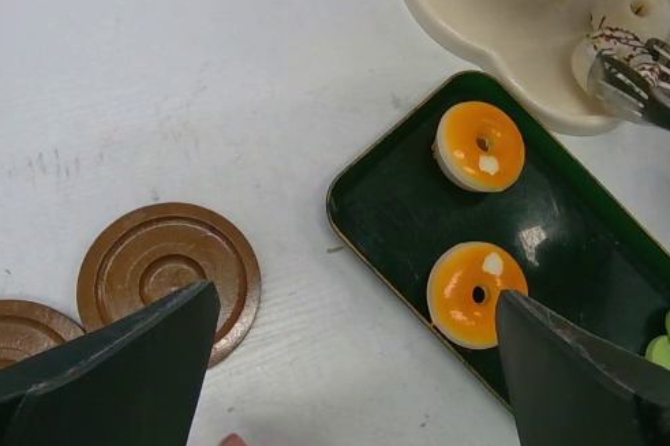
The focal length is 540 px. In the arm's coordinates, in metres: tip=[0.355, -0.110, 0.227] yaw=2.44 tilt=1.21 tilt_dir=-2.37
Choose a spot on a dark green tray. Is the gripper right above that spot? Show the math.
Dark green tray: at (591, 263)
Where the gripper would land: (288, 359)
Offset right in the picture ≈ 0.226 m
Offset up in the picture ≈ 0.077 m
Picture right, in the arm's axes = (cos(yaw), sin(yaw)) = (cos(2.44), sin(2.44)) = (-0.764, 0.645)
Picture up, in the arm's axes = (-sin(yaw), cos(yaw)) = (-0.645, -0.764)
Move = offset right × picture right + offset up × picture up = 0.226 × (-0.764, 0.645) + 0.077 × (-0.645, -0.764) = (-0.222, 0.087) m
Goal = tip + move = (0.355, -0.110) + (-0.222, 0.087) = (0.133, -0.023) m
Distance to move = √((-0.222)² + 0.087²) = 0.238 m
Lined up (within 0.02 m)? 0.238 ≥ 0.02, so no
